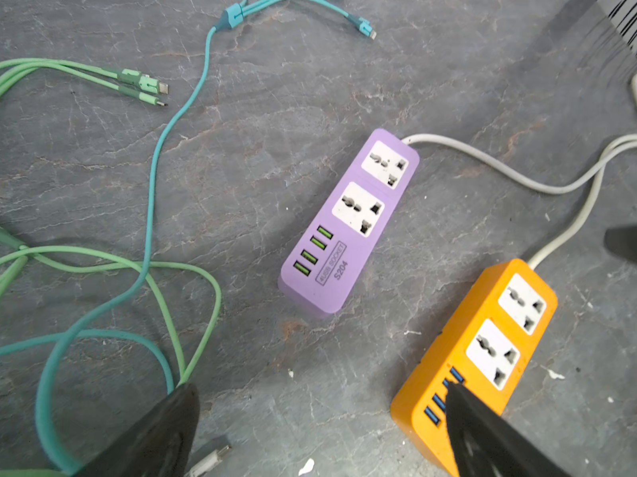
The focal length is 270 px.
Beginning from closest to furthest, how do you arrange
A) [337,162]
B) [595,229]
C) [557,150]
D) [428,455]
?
[428,455] → [337,162] → [595,229] → [557,150]

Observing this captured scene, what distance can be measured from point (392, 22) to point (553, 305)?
1.149 ft

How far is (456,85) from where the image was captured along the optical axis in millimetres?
327

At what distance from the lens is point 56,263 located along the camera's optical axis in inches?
7.11

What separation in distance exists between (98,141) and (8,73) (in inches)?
3.28

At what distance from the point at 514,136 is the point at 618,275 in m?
0.175

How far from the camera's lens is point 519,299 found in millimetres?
210

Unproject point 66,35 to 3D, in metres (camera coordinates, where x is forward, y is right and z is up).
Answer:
(0.247, -0.228, 0.172)

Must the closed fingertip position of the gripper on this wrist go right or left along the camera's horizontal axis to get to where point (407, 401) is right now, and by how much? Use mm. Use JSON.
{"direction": "right", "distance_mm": 61}

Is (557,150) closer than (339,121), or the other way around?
(339,121)

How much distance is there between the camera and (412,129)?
28.9 centimetres

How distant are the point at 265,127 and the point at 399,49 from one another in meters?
0.206

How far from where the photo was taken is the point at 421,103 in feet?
1.001

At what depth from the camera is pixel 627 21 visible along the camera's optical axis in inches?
19.17

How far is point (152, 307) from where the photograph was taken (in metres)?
0.188

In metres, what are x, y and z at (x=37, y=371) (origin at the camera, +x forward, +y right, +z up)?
(0.164, -0.172, -0.076)

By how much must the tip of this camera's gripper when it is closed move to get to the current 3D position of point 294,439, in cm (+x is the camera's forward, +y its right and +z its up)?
(8.4, -1.6, -7.4)

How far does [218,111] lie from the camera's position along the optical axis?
251 mm

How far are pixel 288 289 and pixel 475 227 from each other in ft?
0.646

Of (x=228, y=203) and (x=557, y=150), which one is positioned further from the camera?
(x=557, y=150)

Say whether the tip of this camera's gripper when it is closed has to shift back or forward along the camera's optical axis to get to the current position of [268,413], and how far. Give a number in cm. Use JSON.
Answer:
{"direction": "forward", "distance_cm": 8.6}

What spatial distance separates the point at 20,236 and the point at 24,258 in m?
0.022

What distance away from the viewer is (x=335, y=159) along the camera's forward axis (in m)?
0.257

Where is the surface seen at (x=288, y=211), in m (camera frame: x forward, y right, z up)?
(0.231, -0.026, 0.022)

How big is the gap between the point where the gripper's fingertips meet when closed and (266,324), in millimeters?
112

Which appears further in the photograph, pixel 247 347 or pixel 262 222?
pixel 262 222

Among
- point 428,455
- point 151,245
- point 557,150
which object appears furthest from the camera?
point 557,150
